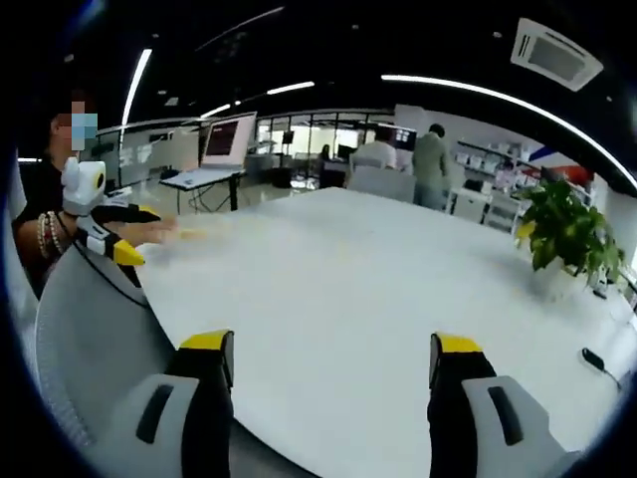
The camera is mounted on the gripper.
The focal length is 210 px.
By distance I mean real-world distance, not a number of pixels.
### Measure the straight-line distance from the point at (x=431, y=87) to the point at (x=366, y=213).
The vector from the point at (x=431, y=87) to the point at (x=366, y=213) has a length of 536.9 cm.

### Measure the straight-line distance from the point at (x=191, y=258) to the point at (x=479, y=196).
The vector from the point at (x=191, y=258) to the point at (x=479, y=196) has a length of 327.6 cm.

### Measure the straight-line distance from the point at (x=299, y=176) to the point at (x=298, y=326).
The vector from the point at (x=299, y=176) to the point at (x=298, y=326) has a length of 539.5 cm.

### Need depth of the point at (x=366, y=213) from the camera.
The point at (x=366, y=213) sits 85.4 cm from the camera.

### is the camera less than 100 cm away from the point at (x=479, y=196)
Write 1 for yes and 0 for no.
0

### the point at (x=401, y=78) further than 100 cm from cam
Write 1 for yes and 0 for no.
1

